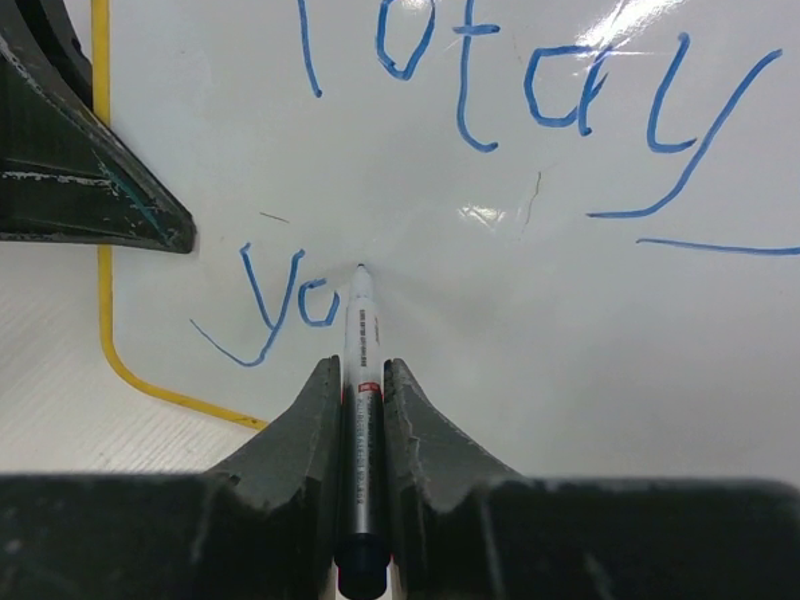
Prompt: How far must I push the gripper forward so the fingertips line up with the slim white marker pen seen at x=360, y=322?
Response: About 0.9in.

